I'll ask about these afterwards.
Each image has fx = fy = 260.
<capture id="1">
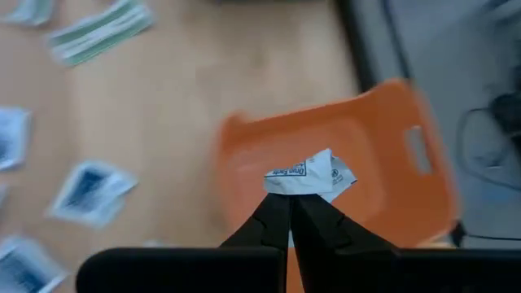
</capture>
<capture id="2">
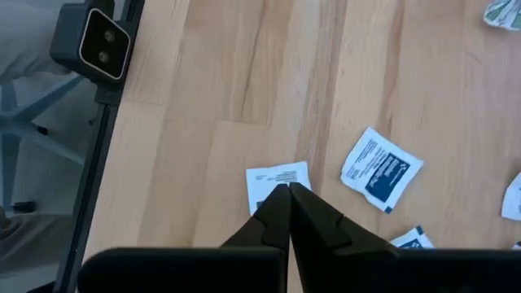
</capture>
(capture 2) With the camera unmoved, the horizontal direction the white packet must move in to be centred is left.
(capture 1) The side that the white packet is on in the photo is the left.
